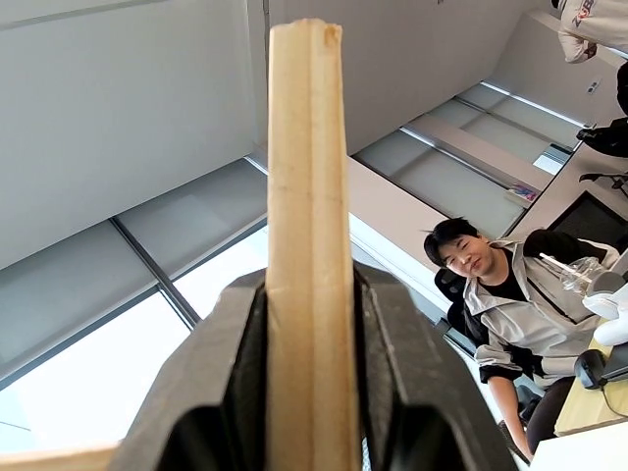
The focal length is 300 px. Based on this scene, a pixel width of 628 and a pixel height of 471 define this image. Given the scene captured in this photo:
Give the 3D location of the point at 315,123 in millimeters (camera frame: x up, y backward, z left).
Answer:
(39, -89, -1)

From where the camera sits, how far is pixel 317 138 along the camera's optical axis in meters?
0.088

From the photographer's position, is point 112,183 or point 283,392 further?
point 112,183

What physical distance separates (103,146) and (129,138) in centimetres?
14.0

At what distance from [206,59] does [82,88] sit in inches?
26.71

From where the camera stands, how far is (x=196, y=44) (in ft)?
5.554

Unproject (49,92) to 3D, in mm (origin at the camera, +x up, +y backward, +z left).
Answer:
(764, -1400, 1256)

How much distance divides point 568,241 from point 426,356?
113.6 centimetres

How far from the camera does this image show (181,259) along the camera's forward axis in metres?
1.969

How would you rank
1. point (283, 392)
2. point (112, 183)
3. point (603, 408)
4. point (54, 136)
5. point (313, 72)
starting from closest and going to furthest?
point (283, 392) → point (313, 72) → point (603, 408) → point (54, 136) → point (112, 183)

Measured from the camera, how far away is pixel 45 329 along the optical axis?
165.5 cm

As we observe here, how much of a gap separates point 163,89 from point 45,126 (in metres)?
0.613

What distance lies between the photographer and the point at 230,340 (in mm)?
61

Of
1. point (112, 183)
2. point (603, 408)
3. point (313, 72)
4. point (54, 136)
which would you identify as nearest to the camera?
point (313, 72)

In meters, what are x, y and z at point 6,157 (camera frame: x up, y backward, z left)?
(0.467, -1.428, 1.499)

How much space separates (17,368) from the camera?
5.054 ft

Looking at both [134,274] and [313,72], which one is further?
[134,274]

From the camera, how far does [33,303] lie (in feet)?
5.648

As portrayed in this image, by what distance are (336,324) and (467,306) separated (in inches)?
45.35

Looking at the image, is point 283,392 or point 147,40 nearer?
point 283,392

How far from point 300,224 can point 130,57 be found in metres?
1.994

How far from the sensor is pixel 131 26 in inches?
57.48

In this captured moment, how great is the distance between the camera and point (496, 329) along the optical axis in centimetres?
103.0
